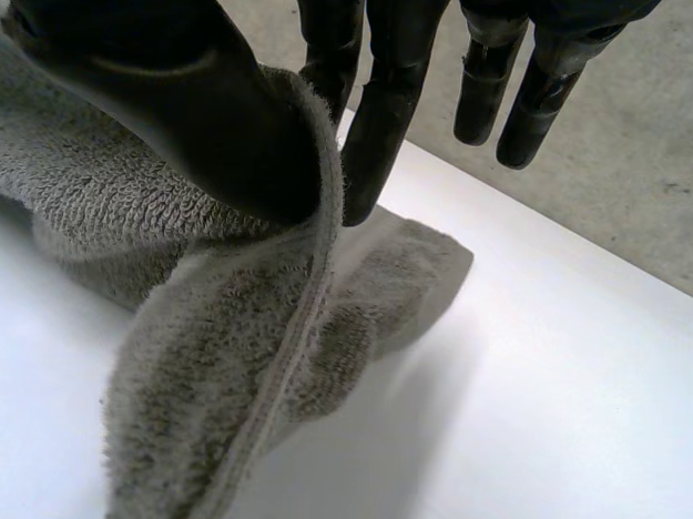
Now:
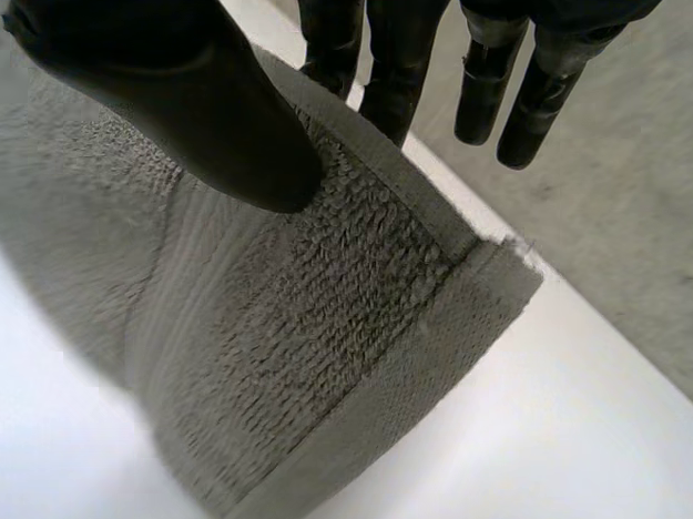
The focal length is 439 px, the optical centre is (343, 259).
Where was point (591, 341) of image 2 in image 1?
[601, 268]
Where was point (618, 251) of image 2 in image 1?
[597, 177]
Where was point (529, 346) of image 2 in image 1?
[556, 284]
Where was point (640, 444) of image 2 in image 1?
[687, 349]
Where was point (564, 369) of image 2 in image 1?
[595, 298]
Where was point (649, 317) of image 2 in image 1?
[642, 233]
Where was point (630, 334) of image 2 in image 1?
[628, 254]
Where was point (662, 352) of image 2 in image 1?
[662, 263]
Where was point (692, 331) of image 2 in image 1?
[685, 234]
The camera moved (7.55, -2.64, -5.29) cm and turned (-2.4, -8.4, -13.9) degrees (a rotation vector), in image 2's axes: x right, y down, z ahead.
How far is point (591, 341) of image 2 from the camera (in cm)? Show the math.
In image 1: (601, 268)
Lens distortion: small
Corrected for the turn = (601, 268) rotated by (2.4, 8.4, 13.9) degrees = (686, 326)
Parallax in x = 686 - 591 = 95 px
Pixels from centre = 686 - 343 = 343 px
Depth = (focal length × move right - pixels from centre × move ahead) / parallax = (439 × 7.55 - 343 × (-5.29)) / 95 = (3314.45 - (-1814.47)) / 95 = 5128.92 / 95 = 54.0 cm
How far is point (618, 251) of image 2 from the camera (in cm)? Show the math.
In image 1: (597, 177)
Lens distortion: small
Corrected for the turn = (597, 177) rotated by (2.4, 8.4, 13.9) degrees = (710, 227)
Parallax in x = 710 - 618 = 92 px
Pixels from centre = 710 - 343 = 367 px
Depth = (focal length × move right - pixels from centre × move ahead) / parallax = (439 × 7.55 - 367 × (-5.29)) / 92 = (3314.45 - (-1941.43)) / 92 = 5255.88 / 92 = 57.1 cm
